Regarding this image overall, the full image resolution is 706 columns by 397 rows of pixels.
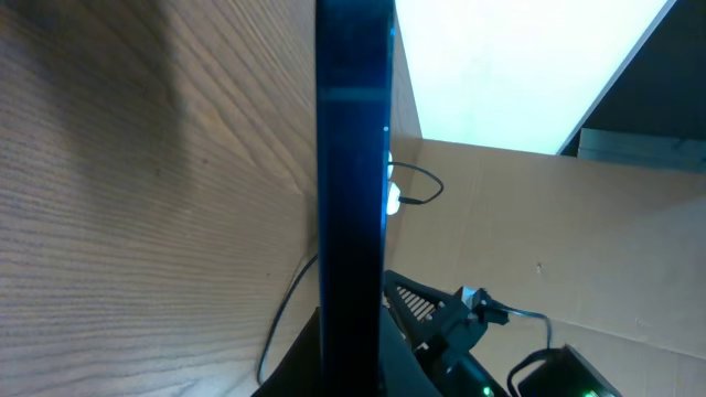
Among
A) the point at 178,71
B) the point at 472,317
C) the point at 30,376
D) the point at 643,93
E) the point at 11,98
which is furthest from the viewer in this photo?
the point at 643,93

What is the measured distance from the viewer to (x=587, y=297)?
2.806 feet

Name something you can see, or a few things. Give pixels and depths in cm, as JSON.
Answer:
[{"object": "phone", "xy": [353, 165], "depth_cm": 5.2}]

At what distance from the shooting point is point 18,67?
137mm

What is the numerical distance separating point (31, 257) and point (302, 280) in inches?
12.18

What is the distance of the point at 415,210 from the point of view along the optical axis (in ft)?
3.367

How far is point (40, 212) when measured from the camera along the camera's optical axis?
0.155 metres

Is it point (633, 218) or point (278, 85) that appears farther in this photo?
point (633, 218)

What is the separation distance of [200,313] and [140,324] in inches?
2.15

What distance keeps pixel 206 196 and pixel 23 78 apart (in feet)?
0.408

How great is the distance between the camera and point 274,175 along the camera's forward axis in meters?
0.332

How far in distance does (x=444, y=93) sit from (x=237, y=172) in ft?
2.054

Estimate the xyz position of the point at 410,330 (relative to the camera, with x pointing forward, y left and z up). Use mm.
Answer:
(309, -48, -113)

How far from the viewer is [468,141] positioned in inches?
39.91

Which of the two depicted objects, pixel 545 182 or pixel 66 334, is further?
pixel 545 182

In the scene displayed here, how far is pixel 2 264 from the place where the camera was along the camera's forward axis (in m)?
0.146

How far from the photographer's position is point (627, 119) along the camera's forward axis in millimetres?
898

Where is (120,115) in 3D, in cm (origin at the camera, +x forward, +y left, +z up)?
(18.0, 11.9, 4.3)
